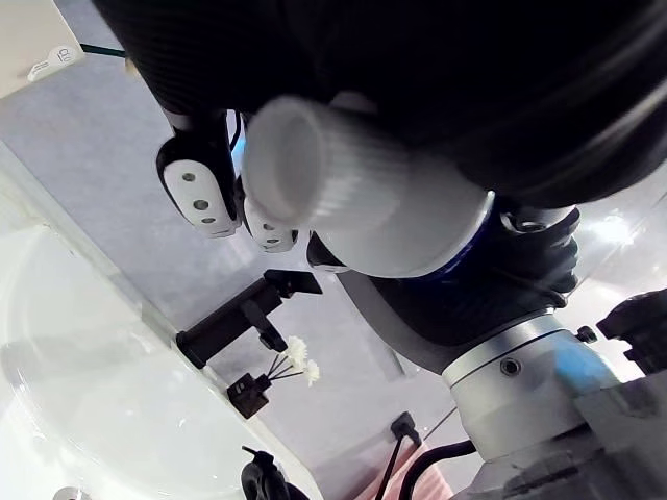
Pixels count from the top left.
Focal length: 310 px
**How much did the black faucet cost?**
The photo can't show its price.

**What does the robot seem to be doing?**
It seems to be holding a white bottle with a ribbed cap near a sink, perhaps to move it or open it.

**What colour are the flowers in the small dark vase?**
The flowers are white.

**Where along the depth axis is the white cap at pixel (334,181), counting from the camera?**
5.4 centimeters

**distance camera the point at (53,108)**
34.8 centimeters

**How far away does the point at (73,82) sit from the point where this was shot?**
35.1 centimeters

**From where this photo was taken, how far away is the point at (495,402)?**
9.3 centimeters

